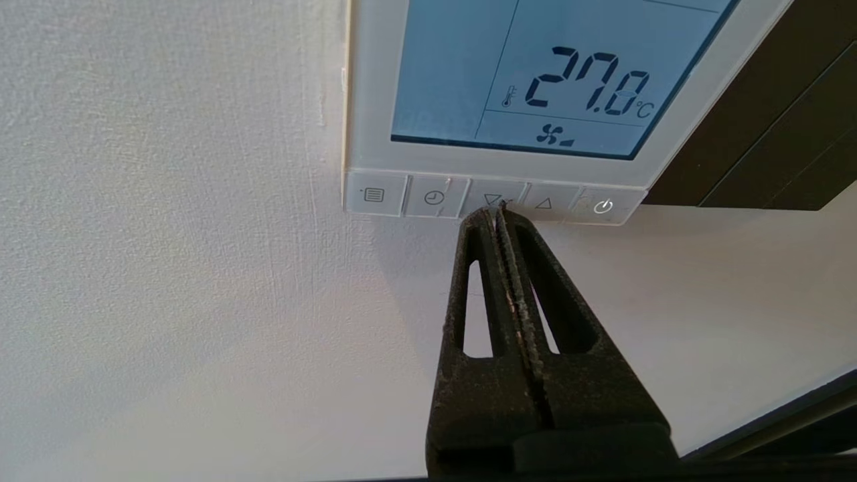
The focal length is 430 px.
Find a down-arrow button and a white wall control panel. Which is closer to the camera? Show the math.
Down-arrow button: pixel (487, 199), depth ≈ 11.4 cm
White wall control panel: pixel (375, 94), depth ≈ 8.8 cm
Depths: 8.8 < 11.4
Closer to the camera: white wall control panel
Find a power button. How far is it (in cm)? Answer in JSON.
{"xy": [603, 207], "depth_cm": 12.1}
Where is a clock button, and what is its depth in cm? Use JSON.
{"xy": [433, 197], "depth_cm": 11.1}
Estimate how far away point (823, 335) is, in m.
0.269
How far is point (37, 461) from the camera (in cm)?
21.9
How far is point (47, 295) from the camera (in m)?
0.133
